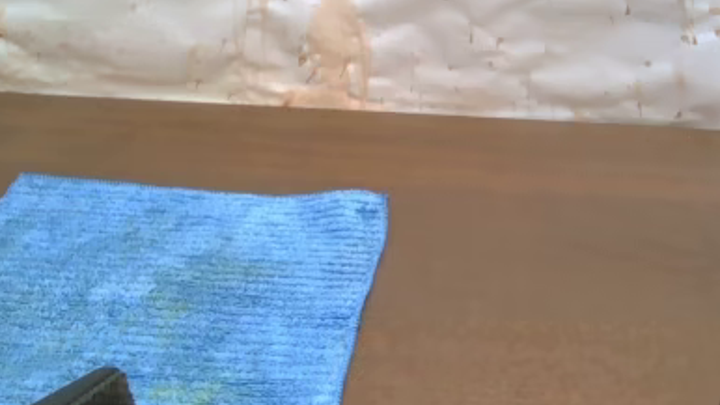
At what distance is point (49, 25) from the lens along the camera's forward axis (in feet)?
2.053

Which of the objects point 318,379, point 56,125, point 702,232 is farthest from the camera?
point 56,125

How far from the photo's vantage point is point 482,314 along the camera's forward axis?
360 mm

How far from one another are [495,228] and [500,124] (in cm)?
18.7

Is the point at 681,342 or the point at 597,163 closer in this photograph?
the point at 681,342

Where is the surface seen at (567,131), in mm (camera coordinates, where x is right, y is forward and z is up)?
(203, 571, 69)

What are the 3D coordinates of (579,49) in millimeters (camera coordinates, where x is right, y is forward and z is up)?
(212, 562, 147)

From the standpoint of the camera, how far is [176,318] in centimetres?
35.9

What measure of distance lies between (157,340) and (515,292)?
0.211 meters

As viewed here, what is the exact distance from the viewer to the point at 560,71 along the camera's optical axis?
0.575m

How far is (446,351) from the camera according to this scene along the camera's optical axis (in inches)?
13.21

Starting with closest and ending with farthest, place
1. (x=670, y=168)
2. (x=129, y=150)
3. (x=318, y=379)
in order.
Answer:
(x=318, y=379)
(x=670, y=168)
(x=129, y=150)

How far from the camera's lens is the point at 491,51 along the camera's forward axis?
1.887 feet

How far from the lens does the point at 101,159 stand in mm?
532

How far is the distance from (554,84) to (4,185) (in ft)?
1.601

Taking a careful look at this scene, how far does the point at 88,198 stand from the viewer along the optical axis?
1.540 feet

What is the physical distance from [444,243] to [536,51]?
25.5 centimetres

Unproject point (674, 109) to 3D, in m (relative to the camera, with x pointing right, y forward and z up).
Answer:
(0.314, 0.574, 0.093)

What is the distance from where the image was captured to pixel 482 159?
1.719ft

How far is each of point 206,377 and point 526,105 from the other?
0.415 meters

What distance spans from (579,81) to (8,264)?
0.497 meters

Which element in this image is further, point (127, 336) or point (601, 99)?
point (601, 99)
